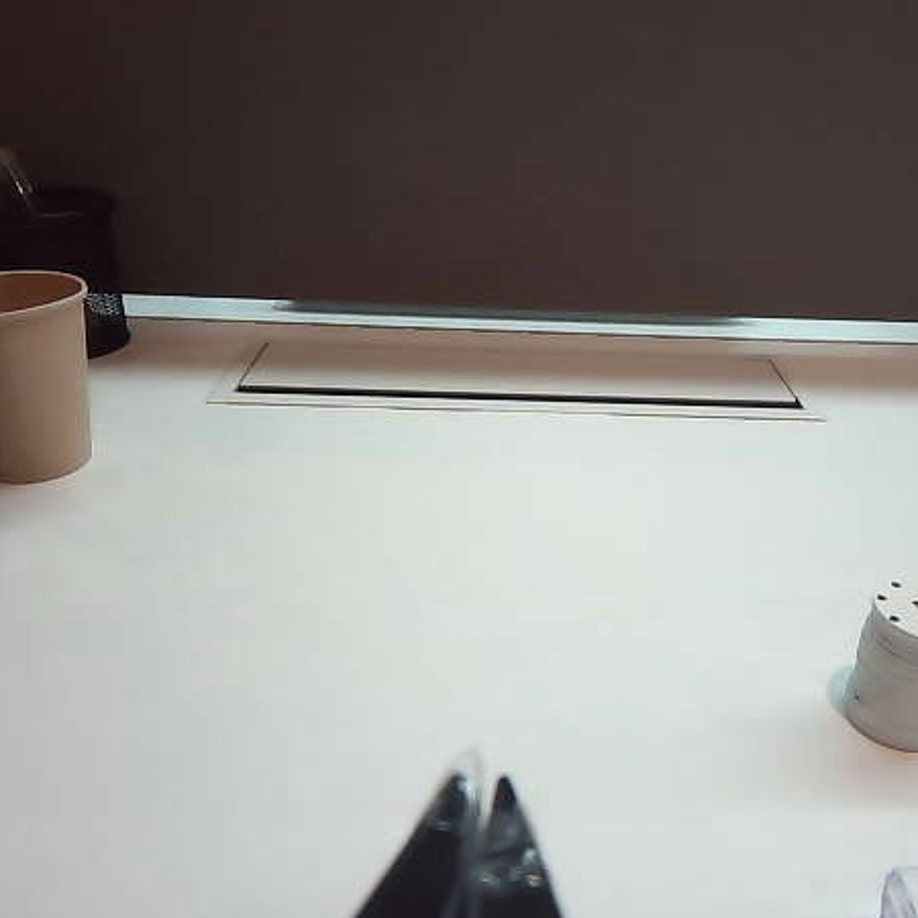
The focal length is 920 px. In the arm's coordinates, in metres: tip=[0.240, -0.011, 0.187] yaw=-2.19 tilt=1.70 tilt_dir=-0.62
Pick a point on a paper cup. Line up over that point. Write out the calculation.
Paper cup: at (13, 374)
Going straight down, the gripper lands: below the image
Offset right in the image ≈ -0.258 m
Offset up in the image ≈ 0.355 m
Image right, in the arm's axes = (cos(yaw), sin(yaw)) = (cos(-2.19), sin(-2.19)) = (-0.580, -0.814)
Image up, in the arm's axes = (-sin(yaw), cos(yaw)) = (0.814, -0.580)
Move = offset right * image right + offset up * image up = -0.258 * (-0.580, -0.814) + 0.355 * (0.814, -0.580) = (0.439, 0.004) m
Goal = tip + move = (0.240, -0.011) + (0.439, 0.004) = (0.679, -0.007) m
Distance to move = sqrt(0.439^2 + 0.004^2) = 0.439 m
Lined up before moving (within 0.02 m)? 0.439 >= 0.02, so no
